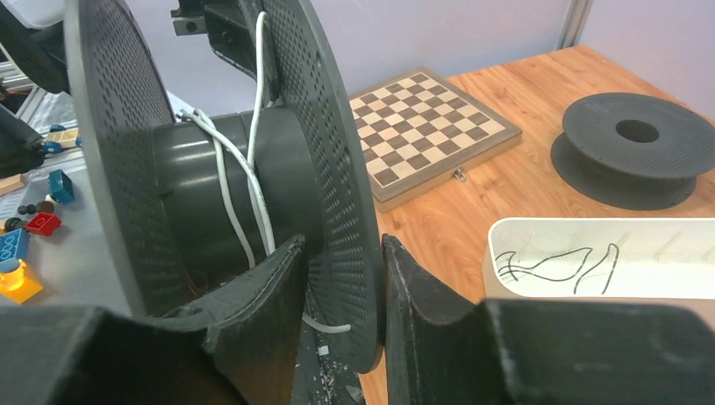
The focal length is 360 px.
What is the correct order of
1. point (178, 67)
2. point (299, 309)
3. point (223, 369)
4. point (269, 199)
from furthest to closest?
point (178, 67)
point (269, 199)
point (299, 309)
point (223, 369)

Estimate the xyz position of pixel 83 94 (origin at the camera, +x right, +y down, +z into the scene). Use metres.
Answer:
(-0.073, -0.029, 0.097)

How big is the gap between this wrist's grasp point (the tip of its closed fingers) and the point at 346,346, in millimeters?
48

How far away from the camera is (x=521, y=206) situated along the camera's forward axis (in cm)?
53.8

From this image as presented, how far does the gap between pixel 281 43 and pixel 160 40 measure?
0.613 meters

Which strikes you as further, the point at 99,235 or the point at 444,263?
the point at 99,235

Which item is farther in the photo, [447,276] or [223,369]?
[447,276]

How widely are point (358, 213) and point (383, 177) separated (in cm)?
45.6

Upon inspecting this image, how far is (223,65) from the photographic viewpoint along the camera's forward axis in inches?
27.22

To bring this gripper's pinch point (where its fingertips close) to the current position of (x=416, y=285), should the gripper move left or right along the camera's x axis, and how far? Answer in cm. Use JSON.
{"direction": "right", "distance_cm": 2.2}

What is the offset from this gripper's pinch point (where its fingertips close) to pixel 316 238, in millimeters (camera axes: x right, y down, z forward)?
(-11, -1, 11)

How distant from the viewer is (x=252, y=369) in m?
0.072

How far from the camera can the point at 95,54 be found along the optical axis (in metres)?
0.109

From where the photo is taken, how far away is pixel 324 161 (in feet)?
0.446

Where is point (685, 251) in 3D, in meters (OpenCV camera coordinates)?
(0.407, 0.063, 0.440)

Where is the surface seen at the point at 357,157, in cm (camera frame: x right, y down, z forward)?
(0.1, -1.3, 11.3)

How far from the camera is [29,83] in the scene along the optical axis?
94.9 centimetres

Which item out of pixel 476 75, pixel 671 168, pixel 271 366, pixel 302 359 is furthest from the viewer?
pixel 476 75

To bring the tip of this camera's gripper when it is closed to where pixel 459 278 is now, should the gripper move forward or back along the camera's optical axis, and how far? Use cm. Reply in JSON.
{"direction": "forward", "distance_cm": 32.1}

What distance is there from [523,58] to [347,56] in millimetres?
404

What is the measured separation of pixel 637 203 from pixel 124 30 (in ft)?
2.041

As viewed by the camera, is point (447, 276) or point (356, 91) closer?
point (447, 276)

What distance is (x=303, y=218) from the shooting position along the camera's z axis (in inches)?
6.12

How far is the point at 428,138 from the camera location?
62.3cm

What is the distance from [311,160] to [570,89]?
757mm

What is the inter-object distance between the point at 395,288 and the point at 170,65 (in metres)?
0.726

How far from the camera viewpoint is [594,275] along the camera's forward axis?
1.474 feet
